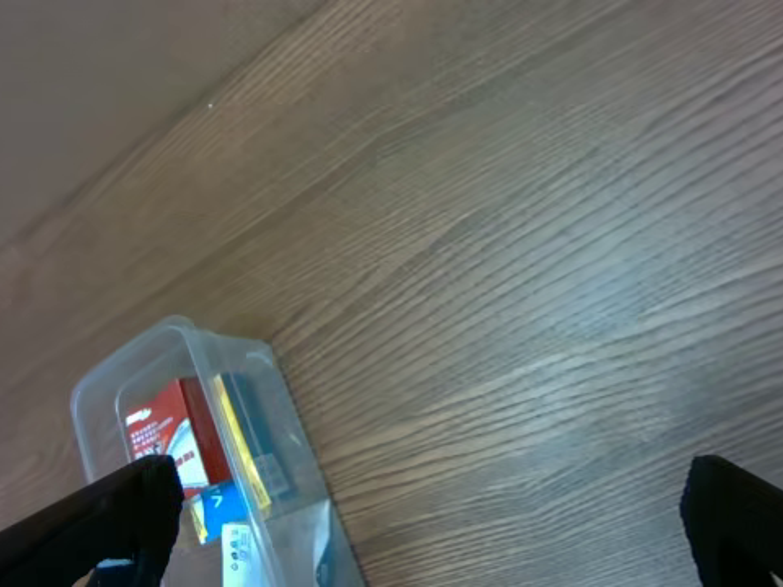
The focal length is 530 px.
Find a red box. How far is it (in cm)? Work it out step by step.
Location: (170, 424)
Edges: (158, 395), (192, 494)
Apparent size = sqrt((192 - 158)^2 + (494 - 395)^2) = 105 px
Actual size ≈ 8.1 cm
Depth = focal length * actual size / apparent size = 530 * 8.1 / 105 = 40.9 cm
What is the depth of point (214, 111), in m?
0.53
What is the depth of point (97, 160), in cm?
58.8
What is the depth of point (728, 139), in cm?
34.2
